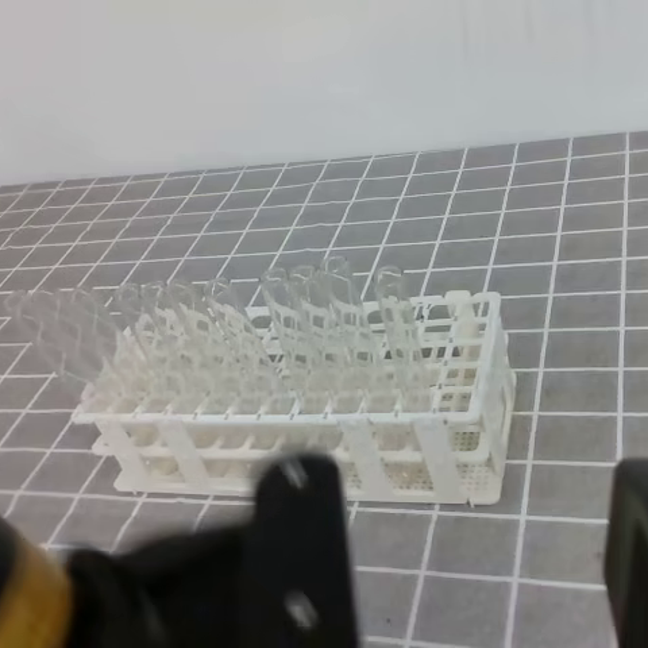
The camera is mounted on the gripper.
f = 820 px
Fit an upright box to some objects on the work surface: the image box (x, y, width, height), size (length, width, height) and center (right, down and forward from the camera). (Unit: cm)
- white test tube rack: [73, 292, 443, 213]; [24.2, 10.3, 6.9]; [-1.0, 4.5, 49.7] cm

